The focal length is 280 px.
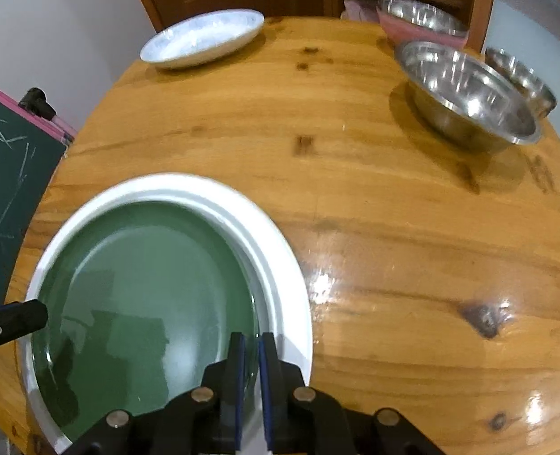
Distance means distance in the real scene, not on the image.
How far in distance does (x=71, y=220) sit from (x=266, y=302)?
17.2cm

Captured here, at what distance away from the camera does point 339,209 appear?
0.179m

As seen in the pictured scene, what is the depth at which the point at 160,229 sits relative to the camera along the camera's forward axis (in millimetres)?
165

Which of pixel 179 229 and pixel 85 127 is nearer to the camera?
pixel 179 229

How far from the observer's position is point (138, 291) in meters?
0.151

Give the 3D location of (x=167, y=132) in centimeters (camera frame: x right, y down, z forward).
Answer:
(-10.4, -9.5, 23.8)

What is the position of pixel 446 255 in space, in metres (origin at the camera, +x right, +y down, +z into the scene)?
(0.111, 0.014, 0.158)

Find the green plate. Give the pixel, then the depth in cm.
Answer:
[146, 300], 14.8 cm

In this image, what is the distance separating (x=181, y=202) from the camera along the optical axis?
0.550 feet

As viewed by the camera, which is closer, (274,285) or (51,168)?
(274,285)

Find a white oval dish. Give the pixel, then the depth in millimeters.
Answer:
(200, 38), 339 millimeters

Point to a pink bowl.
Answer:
(420,23)

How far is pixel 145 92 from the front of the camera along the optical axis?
28.9 cm

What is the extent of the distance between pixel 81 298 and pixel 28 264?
119 mm

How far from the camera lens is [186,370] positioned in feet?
0.416

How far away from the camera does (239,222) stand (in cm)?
15.7

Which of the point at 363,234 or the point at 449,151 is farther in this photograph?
the point at 449,151

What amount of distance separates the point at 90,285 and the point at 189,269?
82 millimetres

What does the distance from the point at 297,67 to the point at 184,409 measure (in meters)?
0.316

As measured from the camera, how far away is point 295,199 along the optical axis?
7.29 inches

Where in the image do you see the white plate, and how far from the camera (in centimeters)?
(275,247), 14.8 centimeters
